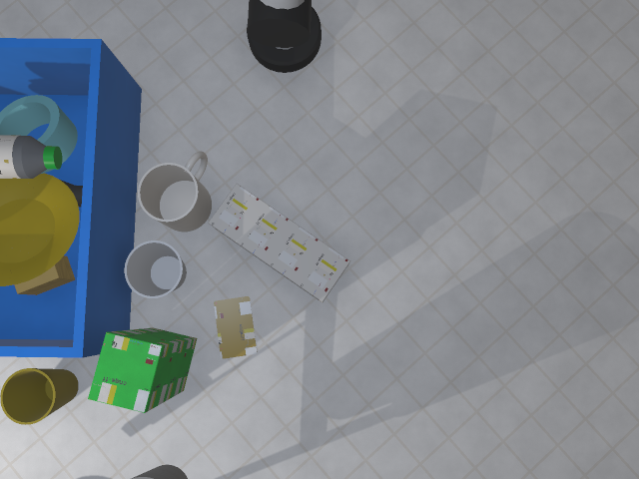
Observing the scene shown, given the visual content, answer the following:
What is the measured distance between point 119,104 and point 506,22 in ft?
1.98

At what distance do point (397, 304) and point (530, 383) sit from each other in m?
0.22

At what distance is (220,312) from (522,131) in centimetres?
53.8

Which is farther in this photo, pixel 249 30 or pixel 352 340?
pixel 352 340

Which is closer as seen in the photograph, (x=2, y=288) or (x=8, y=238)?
(x=8, y=238)

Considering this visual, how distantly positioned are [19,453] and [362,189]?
0.63m

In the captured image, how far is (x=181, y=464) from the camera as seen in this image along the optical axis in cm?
85.5

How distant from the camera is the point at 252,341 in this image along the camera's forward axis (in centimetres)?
87.5

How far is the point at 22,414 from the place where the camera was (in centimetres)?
78.6

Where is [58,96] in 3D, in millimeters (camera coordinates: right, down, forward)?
(-405, -223, 920)

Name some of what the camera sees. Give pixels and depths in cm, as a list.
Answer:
- box [279,242]: 82.1 cm
- card [235,327]: 87.7 cm

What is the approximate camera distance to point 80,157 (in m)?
0.91

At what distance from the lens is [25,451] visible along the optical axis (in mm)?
858

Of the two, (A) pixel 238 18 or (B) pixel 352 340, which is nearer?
(B) pixel 352 340

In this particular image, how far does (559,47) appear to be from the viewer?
36.58 inches

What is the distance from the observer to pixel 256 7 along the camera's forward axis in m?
0.79

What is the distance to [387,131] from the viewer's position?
35.98 inches

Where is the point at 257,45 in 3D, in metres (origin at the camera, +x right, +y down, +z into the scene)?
(-0.094, -0.293, 0.895)
